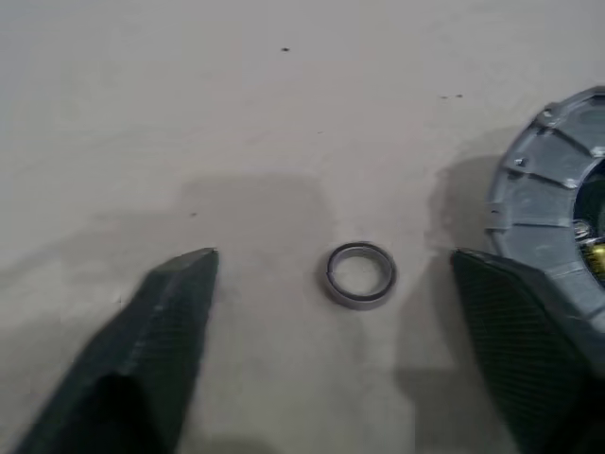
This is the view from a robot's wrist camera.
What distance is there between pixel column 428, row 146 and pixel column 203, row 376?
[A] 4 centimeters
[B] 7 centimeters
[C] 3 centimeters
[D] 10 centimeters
D
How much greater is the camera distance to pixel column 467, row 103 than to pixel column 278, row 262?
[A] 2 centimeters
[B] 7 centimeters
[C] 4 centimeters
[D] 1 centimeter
C
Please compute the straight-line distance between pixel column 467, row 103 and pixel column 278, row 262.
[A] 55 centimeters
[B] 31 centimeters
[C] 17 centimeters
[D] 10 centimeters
D
